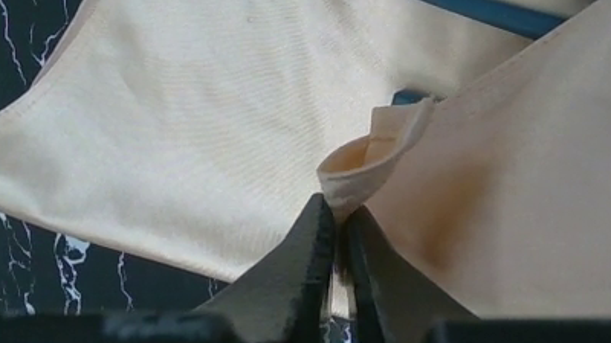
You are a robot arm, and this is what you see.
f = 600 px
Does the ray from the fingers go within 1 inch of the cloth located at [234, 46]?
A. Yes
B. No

B

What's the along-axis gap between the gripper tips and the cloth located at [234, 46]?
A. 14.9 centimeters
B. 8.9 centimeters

B

